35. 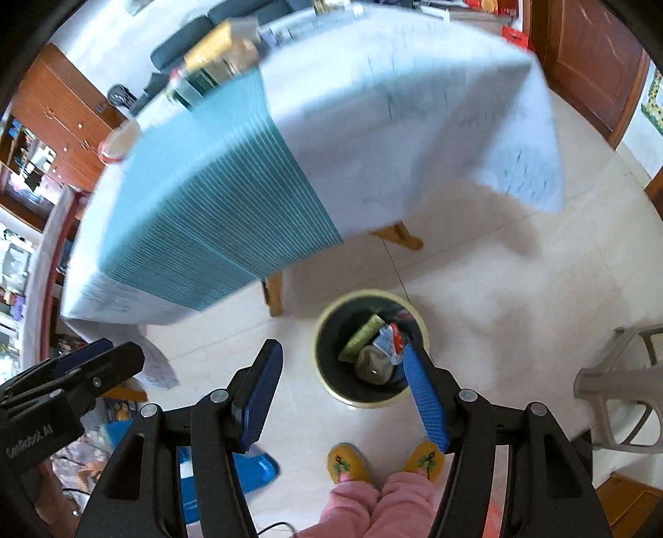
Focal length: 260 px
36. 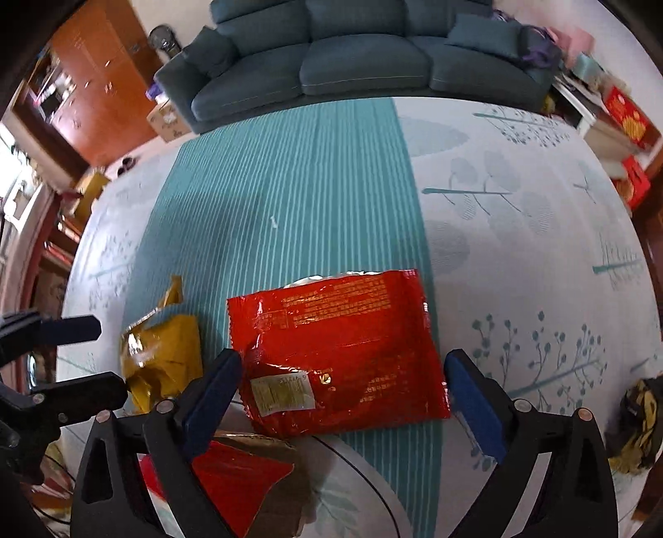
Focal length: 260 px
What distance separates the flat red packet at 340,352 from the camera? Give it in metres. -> 0.101 m
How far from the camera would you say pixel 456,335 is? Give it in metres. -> 0.106 m
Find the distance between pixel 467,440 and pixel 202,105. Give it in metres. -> 1.467 m
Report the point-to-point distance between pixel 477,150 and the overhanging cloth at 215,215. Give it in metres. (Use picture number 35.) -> 0.265 m
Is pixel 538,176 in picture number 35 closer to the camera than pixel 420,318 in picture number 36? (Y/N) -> N
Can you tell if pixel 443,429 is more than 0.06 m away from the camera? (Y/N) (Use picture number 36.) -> Y
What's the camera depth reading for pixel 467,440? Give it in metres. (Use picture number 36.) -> 0.088 m
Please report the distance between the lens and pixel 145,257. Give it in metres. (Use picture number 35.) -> 0.190 m
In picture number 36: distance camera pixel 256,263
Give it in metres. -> 0.133 m
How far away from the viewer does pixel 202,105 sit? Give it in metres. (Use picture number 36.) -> 0.891 m
